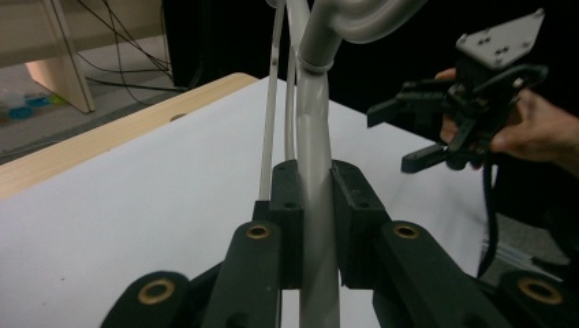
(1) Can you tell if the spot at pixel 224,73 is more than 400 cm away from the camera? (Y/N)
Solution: N.
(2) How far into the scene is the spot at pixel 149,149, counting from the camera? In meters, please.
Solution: ~0.444 m.
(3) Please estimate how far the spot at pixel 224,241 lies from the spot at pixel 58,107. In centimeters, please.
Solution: ~175.5 cm.
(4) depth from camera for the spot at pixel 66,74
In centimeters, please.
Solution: ~146.2 cm.
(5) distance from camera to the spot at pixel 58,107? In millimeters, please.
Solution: ~1584 mm.
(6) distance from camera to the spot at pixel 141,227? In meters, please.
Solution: ~0.342 m.
